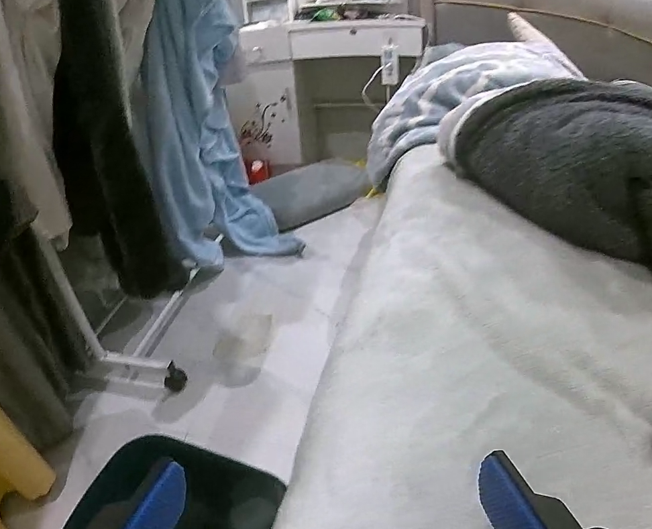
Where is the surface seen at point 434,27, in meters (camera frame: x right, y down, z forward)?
(0.405, -0.947, 1.379)

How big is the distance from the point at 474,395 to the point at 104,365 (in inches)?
34.33

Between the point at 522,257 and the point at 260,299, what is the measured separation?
0.81 meters

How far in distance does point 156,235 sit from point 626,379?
58.0cm

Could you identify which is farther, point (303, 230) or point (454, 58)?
point (303, 230)

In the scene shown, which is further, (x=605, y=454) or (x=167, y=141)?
(x=167, y=141)

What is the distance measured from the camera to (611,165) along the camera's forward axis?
0.29 m

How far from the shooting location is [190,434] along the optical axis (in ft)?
2.34

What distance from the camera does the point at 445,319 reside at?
0.905ft

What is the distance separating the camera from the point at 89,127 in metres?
0.48

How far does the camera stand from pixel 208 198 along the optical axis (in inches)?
42.81

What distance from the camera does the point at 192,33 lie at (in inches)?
33.13

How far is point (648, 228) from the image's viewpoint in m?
0.30

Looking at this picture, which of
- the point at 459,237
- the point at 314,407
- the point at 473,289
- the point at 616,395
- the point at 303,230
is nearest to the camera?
the point at 616,395

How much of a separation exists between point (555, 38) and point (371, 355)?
163.2 centimetres

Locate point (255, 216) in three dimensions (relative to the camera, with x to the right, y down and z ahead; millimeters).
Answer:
(-226, -159, 1314)

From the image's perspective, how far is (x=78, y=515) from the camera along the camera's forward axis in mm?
302

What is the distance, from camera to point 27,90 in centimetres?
41.2

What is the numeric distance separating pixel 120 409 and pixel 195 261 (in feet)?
1.56

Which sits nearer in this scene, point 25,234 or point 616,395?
point 616,395

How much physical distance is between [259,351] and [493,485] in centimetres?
83.8

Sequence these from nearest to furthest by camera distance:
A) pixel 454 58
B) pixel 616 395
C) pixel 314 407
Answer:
pixel 616 395, pixel 314 407, pixel 454 58

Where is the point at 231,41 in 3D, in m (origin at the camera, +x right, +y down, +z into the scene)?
(-0.244, -0.601, 0.955)
